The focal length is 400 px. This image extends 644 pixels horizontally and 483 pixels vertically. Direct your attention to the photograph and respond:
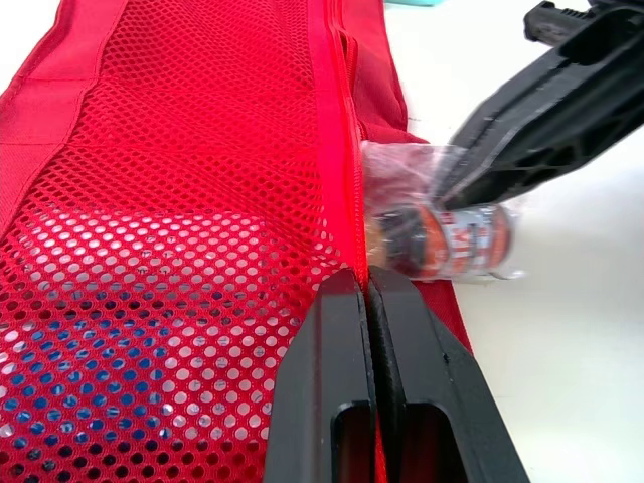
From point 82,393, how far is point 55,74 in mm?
149

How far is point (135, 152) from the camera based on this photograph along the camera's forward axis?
0.150 m

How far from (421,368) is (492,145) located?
75 millimetres

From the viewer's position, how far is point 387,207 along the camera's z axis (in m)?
0.135

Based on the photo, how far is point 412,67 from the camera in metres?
0.227

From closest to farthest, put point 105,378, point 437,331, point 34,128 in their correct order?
point 437,331 → point 105,378 → point 34,128

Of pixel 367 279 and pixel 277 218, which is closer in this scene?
pixel 367 279

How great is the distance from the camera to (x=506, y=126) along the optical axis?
0.107 meters

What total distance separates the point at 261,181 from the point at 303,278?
0.044 meters

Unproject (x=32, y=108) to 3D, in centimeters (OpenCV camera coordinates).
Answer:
(-12.2, -5.6, 16.4)

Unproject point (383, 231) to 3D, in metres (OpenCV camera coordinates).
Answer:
(0.020, -0.003, 0.133)

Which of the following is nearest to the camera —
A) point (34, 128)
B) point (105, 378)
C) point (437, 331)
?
point (437, 331)

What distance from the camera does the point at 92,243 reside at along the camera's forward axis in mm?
122

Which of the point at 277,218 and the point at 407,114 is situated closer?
the point at 277,218

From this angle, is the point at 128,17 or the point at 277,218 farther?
the point at 128,17

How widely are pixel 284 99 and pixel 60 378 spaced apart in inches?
5.36

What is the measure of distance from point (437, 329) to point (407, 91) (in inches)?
6.98

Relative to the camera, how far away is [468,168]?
118 millimetres

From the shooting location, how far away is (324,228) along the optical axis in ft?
0.434

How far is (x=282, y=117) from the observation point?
0.169 m

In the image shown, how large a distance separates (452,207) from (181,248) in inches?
3.49

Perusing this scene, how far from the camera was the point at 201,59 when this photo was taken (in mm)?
190

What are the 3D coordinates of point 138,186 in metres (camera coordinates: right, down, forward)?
(-0.065, -0.020, 0.139)
